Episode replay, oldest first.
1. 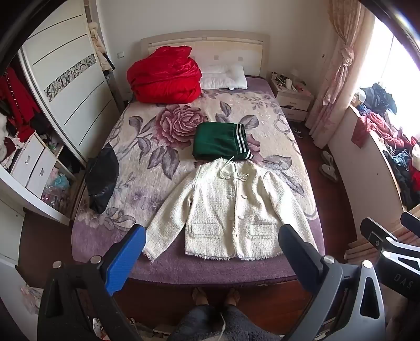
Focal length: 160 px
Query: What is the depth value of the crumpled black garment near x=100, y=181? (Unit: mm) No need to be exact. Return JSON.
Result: {"result_mm": 792}
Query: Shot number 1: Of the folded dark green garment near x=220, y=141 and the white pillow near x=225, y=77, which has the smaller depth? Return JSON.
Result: {"result": "folded dark green garment"}
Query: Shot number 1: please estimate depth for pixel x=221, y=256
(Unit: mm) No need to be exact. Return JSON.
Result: {"result_mm": 641}
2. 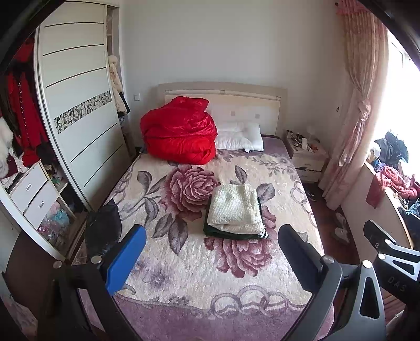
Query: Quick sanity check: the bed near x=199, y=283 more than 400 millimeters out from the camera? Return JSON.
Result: {"result": true}
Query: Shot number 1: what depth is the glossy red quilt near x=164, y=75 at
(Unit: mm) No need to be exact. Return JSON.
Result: {"result_mm": 1079}
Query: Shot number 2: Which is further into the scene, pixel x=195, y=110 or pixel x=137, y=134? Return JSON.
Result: {"result": "pixel x=137, y=134"}
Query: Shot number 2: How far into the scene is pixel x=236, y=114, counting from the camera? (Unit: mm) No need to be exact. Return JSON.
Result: {"result_mm": 1627}
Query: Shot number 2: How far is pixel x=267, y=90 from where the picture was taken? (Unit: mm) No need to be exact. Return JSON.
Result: {"result_mm": 1431}
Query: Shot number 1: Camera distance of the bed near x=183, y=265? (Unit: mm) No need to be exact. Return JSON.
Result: {"result_mm": 637}
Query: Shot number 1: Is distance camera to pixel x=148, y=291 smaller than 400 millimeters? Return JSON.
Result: {"result": false}
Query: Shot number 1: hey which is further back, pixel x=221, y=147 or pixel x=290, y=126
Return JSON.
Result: {"result": "pixel x=290, y=126"}
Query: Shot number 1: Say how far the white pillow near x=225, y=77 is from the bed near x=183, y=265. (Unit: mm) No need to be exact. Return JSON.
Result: {"result_mm": 1606}
